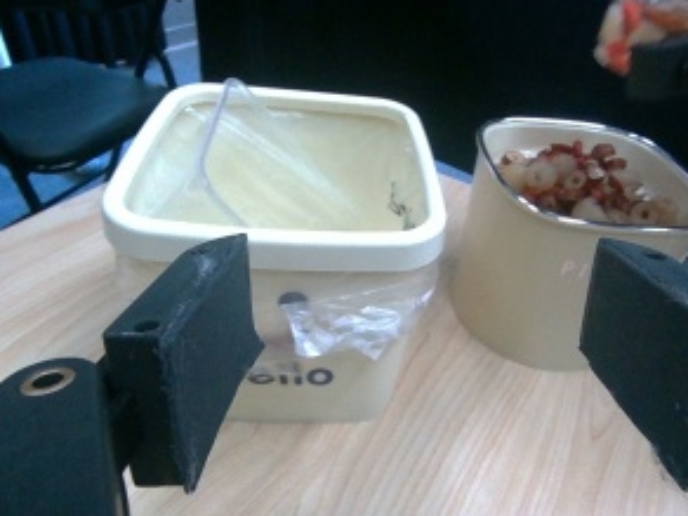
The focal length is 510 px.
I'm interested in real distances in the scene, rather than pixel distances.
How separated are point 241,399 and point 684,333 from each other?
0.26 meters

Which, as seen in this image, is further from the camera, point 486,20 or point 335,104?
point 486,20

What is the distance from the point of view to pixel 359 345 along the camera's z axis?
0.788 ft

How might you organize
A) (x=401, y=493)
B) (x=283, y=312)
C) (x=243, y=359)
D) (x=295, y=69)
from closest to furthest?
(x=243, y=359)
(x=283, y=312)
(x=401, y=493)
(x=295, y=69)

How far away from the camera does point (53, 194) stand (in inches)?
55.79

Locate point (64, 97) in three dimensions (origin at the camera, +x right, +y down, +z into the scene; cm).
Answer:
(-54.3, -31.3, 101.5)

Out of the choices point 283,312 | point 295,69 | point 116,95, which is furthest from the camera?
point 295,69

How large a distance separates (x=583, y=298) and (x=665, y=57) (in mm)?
155

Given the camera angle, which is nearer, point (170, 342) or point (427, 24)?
point (170, 342)

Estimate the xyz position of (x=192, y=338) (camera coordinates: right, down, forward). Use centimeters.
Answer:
(-2.2, 1.2, 7.6)

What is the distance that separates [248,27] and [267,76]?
14.7 cm

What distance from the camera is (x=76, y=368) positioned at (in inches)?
2.76

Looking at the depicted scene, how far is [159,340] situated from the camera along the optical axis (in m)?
0.07

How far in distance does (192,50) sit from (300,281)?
248.3 centimetres

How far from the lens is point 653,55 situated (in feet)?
0.66

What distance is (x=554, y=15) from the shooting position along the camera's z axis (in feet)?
3.52

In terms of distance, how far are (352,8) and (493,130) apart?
1.27 m

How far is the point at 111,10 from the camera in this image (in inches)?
36.23

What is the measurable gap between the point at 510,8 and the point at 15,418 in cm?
131.1

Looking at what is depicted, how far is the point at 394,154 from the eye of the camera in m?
0.34

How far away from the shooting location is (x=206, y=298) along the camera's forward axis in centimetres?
8.2

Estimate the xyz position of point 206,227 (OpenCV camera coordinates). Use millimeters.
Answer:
(-58, -13, 219)

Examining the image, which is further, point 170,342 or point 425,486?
point 425,486
